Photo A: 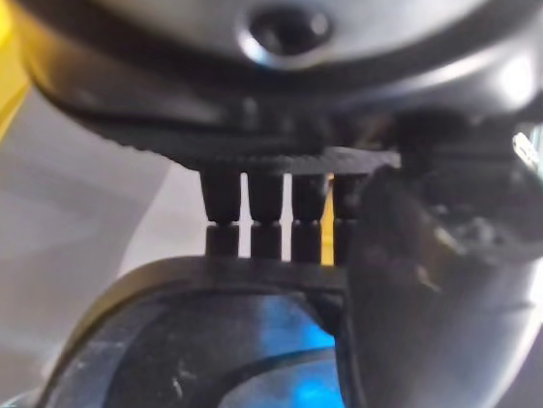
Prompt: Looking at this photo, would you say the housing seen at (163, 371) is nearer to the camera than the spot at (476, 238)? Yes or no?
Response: No

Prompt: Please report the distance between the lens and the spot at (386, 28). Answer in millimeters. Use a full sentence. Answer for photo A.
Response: The distance between the lens and the spot at (386, 28) is 43 mm.

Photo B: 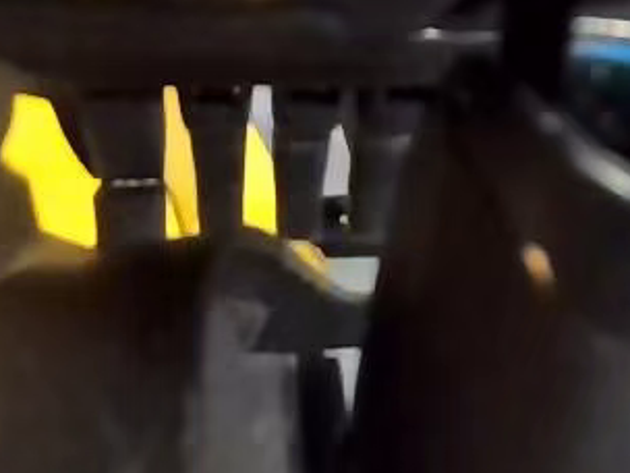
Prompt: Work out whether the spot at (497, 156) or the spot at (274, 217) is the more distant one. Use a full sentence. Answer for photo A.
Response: Between the spot at (497, 156) and the spot at (274, 217), the more distant from the lens is the spot at (274, 217).

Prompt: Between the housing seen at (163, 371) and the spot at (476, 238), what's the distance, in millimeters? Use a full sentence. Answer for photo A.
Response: The vector from the housing seen at (163, 371) to the spot at (476, 238) has a length of 79 mm.

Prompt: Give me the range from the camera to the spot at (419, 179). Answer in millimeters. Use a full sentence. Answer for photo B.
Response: The camera is separated from the spot at (419, 179) by 62 mm.

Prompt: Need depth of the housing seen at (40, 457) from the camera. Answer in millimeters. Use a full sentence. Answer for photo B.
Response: The distance from the camera to the housing seen at (40, 457) is 66 mm.

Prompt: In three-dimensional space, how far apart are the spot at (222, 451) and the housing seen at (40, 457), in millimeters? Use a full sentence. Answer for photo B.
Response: In the real scene, the spot at (222, 451) and the housing seen at (40, 457) are separated by 20 mm, point to point.

